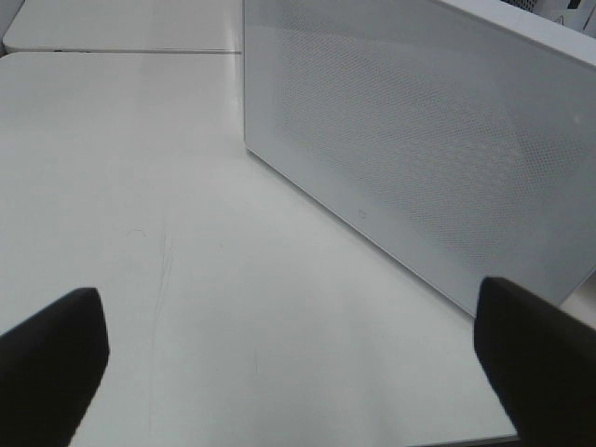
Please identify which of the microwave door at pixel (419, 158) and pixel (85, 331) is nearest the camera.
Pixel (85, 331).

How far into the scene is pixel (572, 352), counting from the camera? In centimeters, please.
Approx. 8.5 cm.

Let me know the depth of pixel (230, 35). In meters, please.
Approx. 0.744 m.

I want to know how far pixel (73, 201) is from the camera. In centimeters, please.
Approx. 49.1 cm.

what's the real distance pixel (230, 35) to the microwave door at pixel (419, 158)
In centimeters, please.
Approx. 49.3 cm.

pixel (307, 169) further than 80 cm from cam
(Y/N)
N.

